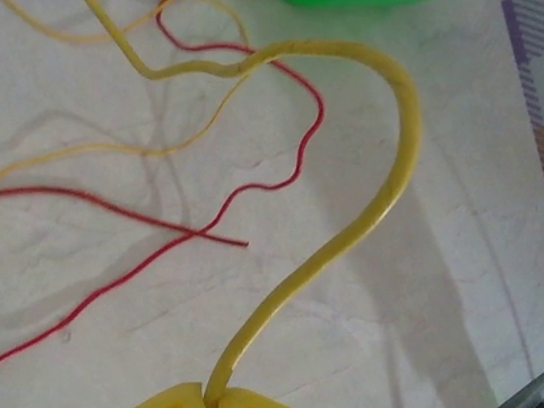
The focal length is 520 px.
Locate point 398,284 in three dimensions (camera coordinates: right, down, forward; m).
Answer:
(0.096, 0.063, 0.410)

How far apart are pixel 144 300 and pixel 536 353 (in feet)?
1.466

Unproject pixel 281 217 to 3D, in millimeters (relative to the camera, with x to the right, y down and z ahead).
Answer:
(5, 9, 337)

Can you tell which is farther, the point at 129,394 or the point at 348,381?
the point at 348,381

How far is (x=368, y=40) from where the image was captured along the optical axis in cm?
44.5

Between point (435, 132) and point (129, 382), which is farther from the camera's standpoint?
point (435, 132)

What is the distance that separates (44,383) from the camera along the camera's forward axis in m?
0.218

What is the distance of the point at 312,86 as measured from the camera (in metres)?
0.384

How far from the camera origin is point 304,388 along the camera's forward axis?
323 millimetres

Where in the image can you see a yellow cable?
[323,259]

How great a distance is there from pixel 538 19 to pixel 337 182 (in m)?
0.482

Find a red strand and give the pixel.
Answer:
[320,115]

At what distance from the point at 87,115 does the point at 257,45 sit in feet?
0.463

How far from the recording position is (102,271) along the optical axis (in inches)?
9.73

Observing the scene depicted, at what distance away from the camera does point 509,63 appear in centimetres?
63.6

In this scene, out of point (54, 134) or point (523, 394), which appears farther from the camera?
point (523, 394)

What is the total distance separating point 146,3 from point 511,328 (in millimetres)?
442

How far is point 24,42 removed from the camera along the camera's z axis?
0.794ft

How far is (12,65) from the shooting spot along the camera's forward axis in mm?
236
